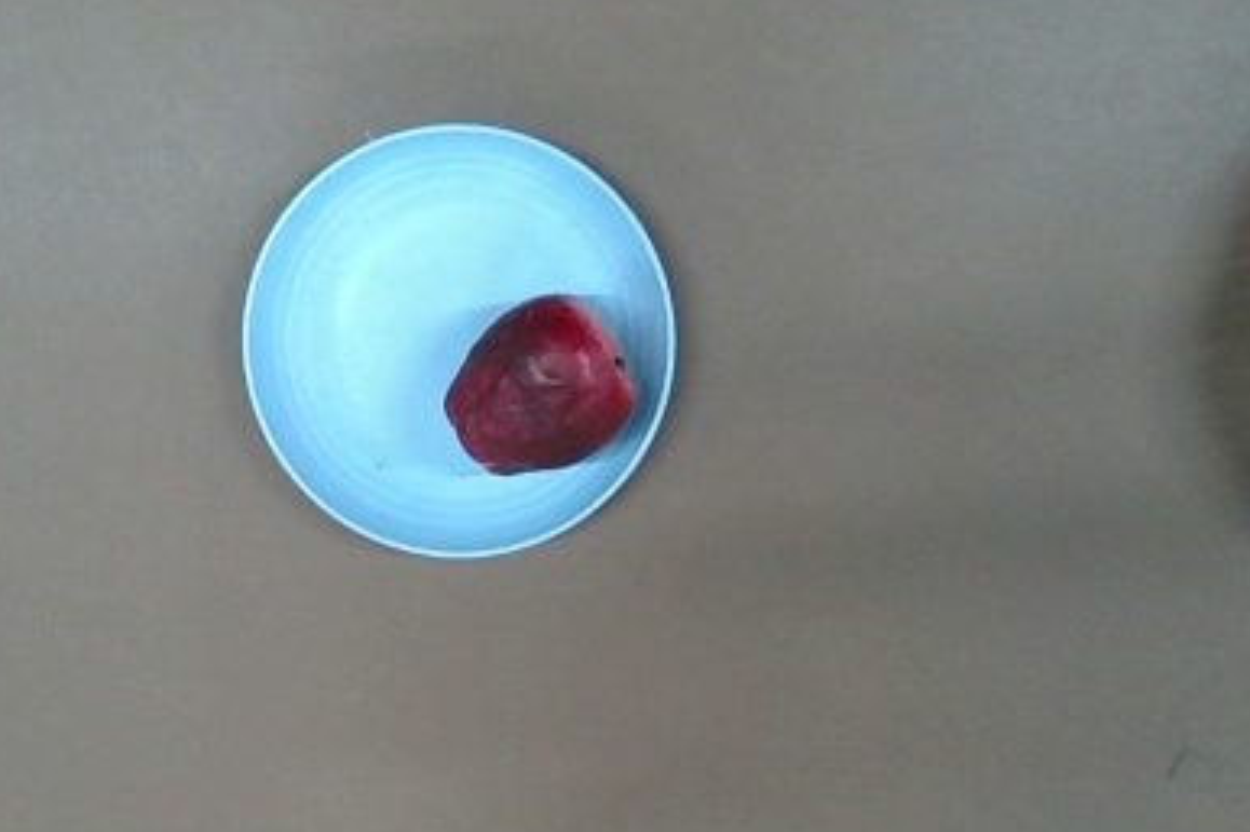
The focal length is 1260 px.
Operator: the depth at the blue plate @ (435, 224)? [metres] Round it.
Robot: About 0.58 m.
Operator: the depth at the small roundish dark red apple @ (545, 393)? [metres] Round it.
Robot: About 0.54 m.
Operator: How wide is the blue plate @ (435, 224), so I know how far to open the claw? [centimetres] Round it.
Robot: That'd be about 20 cm.
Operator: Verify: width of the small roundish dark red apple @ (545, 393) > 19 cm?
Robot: nope
